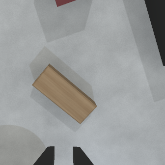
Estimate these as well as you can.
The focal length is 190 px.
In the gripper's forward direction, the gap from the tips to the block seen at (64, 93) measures 9.6 centimetres.
